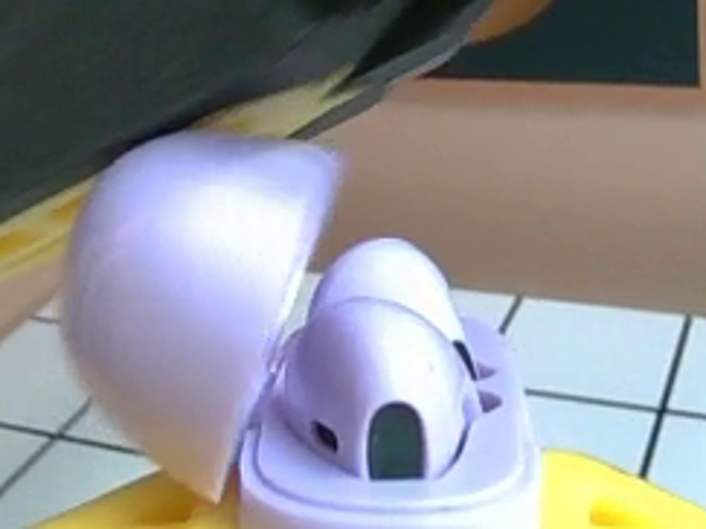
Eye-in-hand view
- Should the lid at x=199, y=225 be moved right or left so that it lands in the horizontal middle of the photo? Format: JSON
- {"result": "right"}
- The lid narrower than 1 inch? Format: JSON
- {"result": true}
